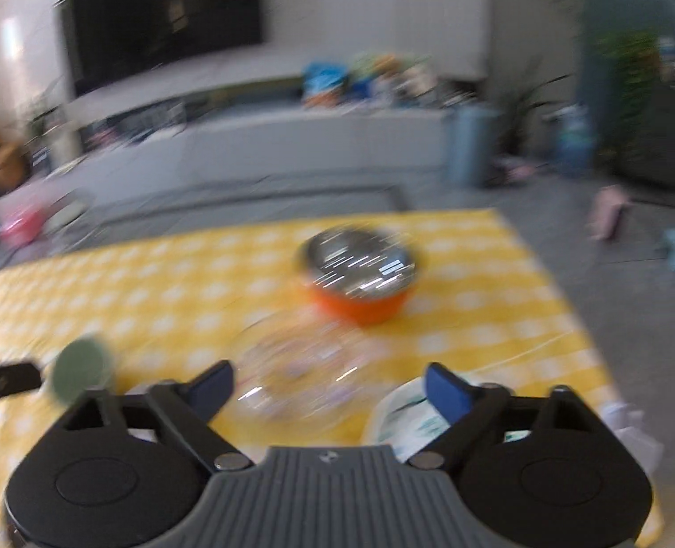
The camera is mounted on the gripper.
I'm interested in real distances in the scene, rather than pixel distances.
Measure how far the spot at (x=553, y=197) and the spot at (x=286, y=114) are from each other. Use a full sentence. The distance of the spot at (x=553, y=197) from the spot at (x=286, y=114) is about 1.44 meters.
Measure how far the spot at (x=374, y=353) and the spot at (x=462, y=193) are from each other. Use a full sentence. The distance of the spot at (x=374, y=353) from the spot at (x=462, y=193) is about 1.33 meters.
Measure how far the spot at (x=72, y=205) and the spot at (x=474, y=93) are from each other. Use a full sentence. The distance of the spot at (x=72, y=205) from the spot at (x=474, y=93) is about 2.19 meters.
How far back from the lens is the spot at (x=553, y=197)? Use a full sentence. The distance from the camera to the spot at (x=553, y=197) is 1.46 meters.
